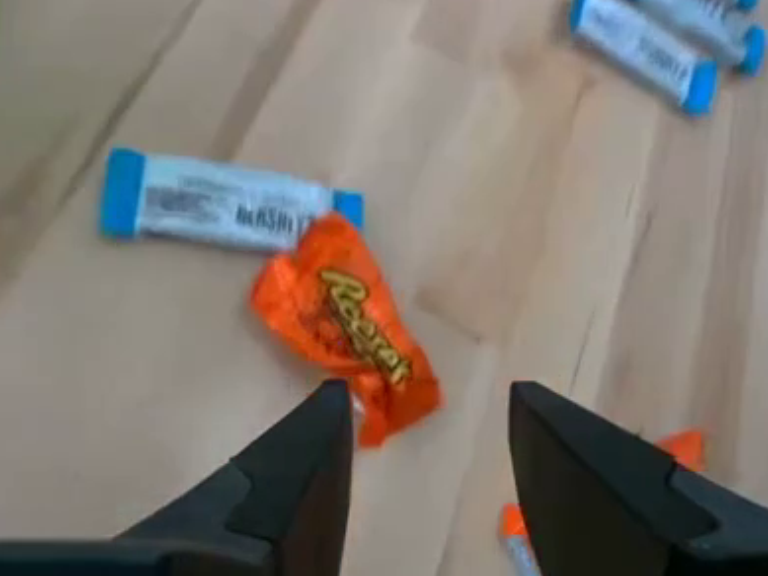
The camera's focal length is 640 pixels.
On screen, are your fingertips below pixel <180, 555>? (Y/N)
N
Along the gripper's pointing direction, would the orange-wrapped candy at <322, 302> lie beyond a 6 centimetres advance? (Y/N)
Y
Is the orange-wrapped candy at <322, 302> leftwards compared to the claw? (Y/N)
Y
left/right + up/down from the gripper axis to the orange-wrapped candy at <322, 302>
left by 2.9 centimetres, down by 2.3 centimetres
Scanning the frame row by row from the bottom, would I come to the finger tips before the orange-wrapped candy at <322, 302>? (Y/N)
Y
